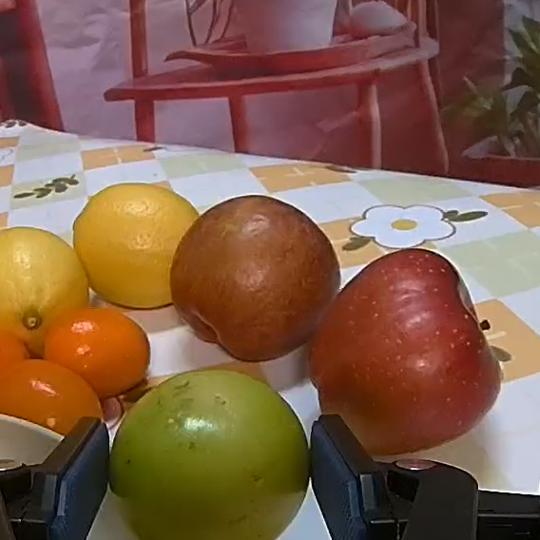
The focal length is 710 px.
Query: To centre the red apple in the next shot, should the wrist yaw left or right?
A) right
B) left
Result: A
Query: Sorting the image centre and the red apple by x descending, which comes first, the object or the centre?
A) the centre
B) the object
Result: B
